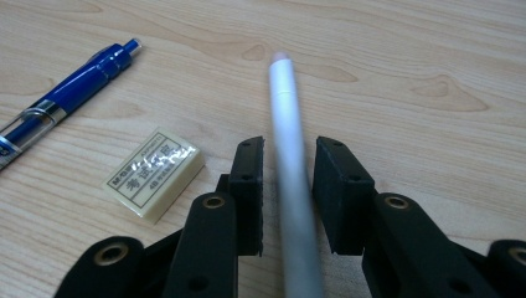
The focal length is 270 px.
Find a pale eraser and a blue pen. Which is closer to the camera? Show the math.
Pale eraser: at (154, 173), depth ≈ 10.0 cm
Blue pen: at (66, 98), depth ≈ 12.3 cm
Depths: 10.0 < 12.3
Answer: pale eraser
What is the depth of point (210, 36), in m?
0.160
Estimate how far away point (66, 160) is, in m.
0.116
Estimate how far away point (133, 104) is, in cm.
13.2
